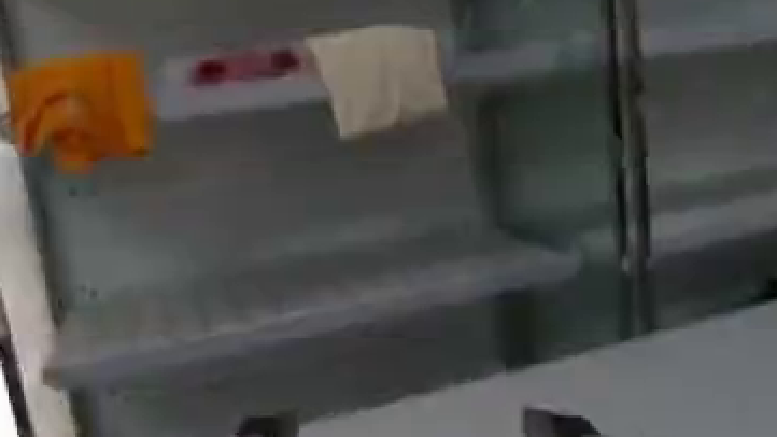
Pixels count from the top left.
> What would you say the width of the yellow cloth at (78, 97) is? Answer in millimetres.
185 mm
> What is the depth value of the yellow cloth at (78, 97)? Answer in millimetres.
973 mm
